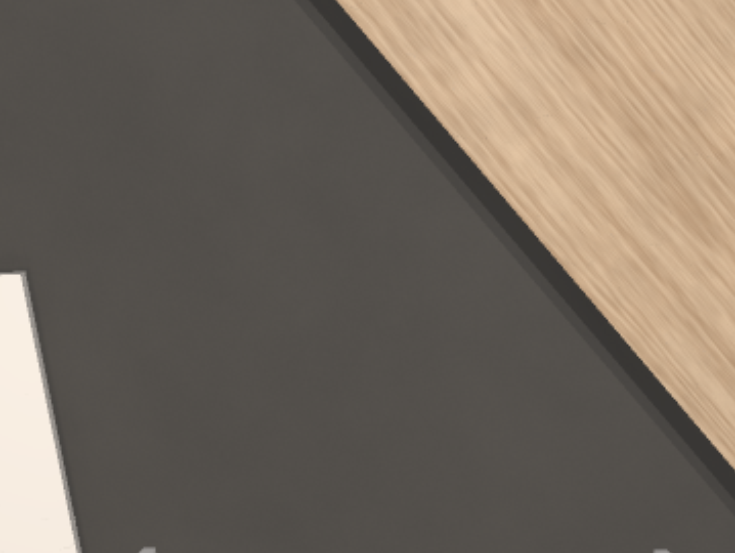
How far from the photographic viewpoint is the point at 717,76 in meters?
1.060

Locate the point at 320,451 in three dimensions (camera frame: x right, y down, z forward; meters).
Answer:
(-0.011, 0.043, 0.240)

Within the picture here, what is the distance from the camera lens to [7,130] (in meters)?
0.229

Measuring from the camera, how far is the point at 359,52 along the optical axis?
0.713 ft

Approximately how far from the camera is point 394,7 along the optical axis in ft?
3.589

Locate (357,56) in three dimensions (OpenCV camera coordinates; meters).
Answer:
(-0.002, -0.047, 0.213)

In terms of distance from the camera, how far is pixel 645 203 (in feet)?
3.648

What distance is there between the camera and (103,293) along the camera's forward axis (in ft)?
0.779

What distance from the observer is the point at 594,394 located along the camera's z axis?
0.224 m

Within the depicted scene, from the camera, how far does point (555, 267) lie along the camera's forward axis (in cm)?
23.8

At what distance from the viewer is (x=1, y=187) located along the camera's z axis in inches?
9.19
